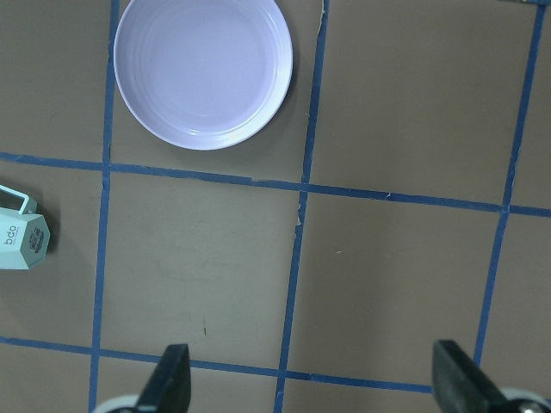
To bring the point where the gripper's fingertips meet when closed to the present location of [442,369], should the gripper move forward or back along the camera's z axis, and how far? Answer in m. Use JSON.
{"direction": "back", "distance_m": 0.022}

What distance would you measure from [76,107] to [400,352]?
49.9cm

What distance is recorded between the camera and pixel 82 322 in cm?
51.0

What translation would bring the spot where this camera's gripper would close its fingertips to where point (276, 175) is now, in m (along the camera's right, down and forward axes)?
(-0.014, -0.096, 0.320)

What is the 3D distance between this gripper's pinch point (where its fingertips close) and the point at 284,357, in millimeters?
371

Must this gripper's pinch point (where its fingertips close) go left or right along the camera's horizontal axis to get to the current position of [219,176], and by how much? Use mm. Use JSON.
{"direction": "left", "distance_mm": 82}

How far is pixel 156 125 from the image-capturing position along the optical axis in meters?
0.458

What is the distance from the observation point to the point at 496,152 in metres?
0.468

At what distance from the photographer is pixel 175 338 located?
1.669 feet

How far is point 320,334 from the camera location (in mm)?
501

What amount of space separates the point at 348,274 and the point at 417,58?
0.874ft

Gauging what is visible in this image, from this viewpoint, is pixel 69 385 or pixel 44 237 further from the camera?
pixel 69 385

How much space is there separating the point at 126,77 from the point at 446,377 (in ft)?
1.449

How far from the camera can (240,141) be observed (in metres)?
0.453

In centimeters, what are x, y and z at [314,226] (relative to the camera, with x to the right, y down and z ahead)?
(4.5, 2.3, 48.6)

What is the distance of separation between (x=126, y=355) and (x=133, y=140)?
0.900 feet

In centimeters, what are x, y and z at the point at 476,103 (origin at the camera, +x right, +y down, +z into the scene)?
(23.0, -12.1, 46.2)

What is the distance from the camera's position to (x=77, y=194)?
491mm

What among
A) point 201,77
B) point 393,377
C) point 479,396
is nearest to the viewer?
point 479,396

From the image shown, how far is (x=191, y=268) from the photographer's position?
49.7 cm

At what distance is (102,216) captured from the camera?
49.3 cm

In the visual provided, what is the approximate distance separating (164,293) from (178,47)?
11.72 inches

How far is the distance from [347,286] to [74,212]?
1.147 feet

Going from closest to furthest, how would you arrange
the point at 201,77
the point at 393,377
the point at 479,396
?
1. the point at 479,396
2. the point at 201,77
3. the point at 393,377

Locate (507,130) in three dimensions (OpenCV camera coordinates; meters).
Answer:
(0.268, -0.091, 0.464)

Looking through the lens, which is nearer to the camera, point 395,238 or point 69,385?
point 395,238

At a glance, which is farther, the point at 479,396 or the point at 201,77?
the point at 201,77
